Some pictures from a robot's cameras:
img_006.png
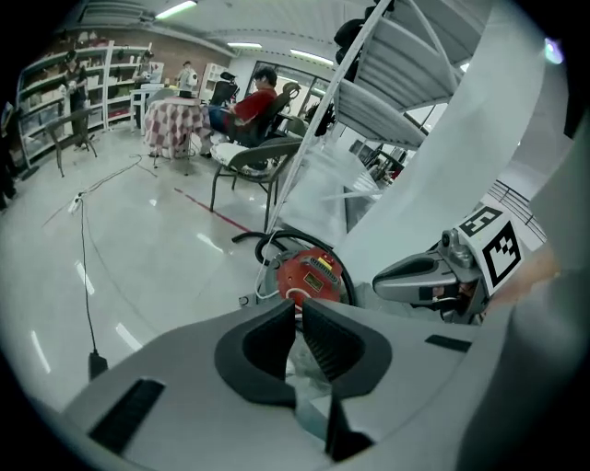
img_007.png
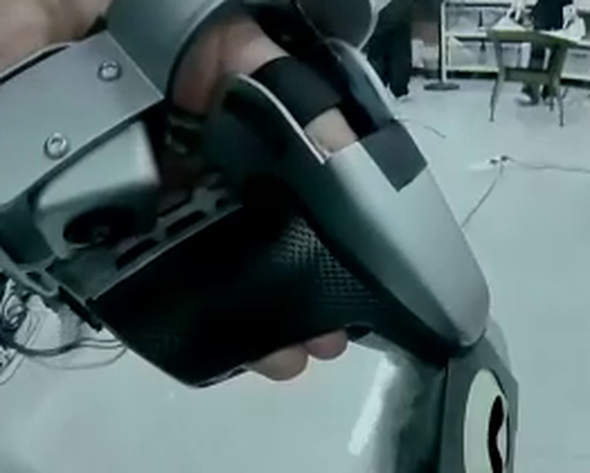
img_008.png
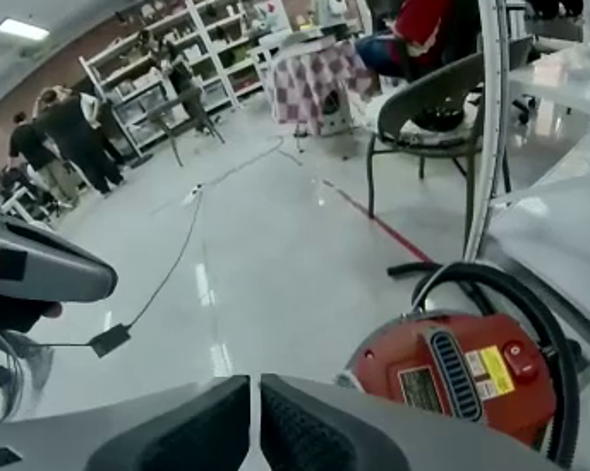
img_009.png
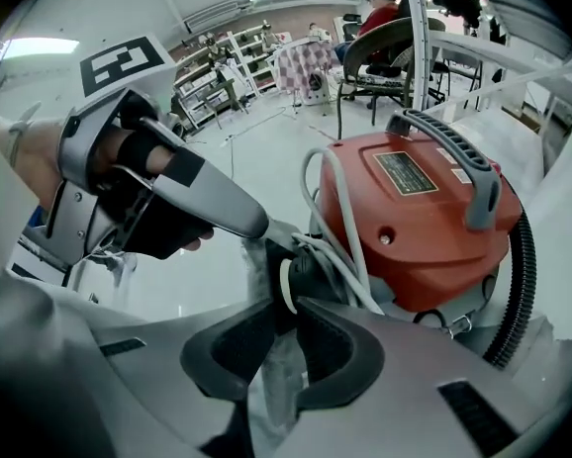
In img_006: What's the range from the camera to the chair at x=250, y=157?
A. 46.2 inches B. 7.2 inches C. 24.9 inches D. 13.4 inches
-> C. 24.9 inches
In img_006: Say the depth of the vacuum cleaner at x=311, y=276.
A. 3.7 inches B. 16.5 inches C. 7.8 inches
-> B. 16.5 inches
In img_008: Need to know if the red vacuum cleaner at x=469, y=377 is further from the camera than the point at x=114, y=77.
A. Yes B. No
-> B. No
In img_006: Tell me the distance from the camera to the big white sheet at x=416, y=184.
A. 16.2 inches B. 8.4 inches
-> A. 16.2 inches
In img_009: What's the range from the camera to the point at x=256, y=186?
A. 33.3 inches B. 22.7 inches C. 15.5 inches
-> A. 33.3 inches
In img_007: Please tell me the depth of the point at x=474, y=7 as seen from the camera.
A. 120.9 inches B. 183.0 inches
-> A. 120.9 inches
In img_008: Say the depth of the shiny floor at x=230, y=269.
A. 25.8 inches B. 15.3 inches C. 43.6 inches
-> C. 43.6 inches
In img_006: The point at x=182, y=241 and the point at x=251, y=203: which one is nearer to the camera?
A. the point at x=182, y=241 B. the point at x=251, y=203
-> A. the point at x=182, y=241
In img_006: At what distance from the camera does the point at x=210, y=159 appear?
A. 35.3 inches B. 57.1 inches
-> B. 57.1 inches
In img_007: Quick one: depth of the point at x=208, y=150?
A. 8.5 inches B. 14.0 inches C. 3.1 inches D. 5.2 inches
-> D. 5.2 inches
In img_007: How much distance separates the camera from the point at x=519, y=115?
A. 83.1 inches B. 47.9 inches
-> A. 83.1 inches
